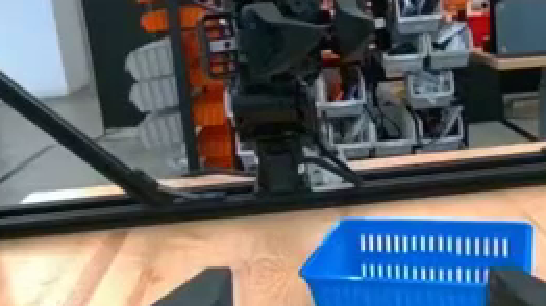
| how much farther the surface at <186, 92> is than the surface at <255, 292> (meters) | 2.1 |
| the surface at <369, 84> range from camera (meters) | 2.3 |
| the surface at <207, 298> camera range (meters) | 0.1 |
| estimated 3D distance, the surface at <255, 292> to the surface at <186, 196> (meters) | 0.2 |
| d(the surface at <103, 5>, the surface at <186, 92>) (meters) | 1.4 |
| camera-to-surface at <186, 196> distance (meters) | 0.8 |
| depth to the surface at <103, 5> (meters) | 3.7 |
